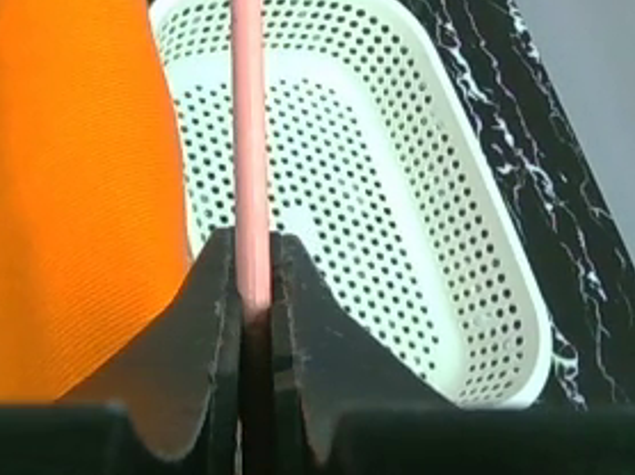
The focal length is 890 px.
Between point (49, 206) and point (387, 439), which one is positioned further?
point (49, 206)

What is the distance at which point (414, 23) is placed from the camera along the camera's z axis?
2.291 feet

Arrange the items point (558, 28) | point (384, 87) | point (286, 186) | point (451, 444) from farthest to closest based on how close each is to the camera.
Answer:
point (558, 28) → point (384, 87) → point (286, 186) → point (451, 444)

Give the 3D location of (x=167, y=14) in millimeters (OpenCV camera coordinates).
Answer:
(-106, -158, 616)

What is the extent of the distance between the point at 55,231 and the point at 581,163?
70.2 cm

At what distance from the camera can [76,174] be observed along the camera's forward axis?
0.705 feet

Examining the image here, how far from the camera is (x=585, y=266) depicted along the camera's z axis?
0.784 meters

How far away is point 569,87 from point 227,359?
0.822 meters

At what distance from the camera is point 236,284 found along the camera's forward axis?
0.118m

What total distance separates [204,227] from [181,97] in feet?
0.361

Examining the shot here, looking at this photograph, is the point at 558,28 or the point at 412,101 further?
the point at 558,28

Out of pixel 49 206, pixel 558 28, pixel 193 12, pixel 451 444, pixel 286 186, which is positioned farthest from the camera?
pixel 558 28

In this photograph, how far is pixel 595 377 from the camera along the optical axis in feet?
2.417

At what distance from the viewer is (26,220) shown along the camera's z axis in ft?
0.686

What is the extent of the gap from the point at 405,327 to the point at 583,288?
186 mm

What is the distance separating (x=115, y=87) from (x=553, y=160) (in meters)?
0.652

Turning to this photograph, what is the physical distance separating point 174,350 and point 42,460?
0.060 m

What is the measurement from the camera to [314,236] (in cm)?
67.8

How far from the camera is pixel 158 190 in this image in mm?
224

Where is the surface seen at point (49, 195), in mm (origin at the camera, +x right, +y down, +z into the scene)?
(-65, -10, 211)

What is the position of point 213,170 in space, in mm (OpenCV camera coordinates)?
(-78, -51, 665)

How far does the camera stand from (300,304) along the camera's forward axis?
10.8 cm

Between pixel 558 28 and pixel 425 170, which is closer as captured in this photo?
pixel 425 170
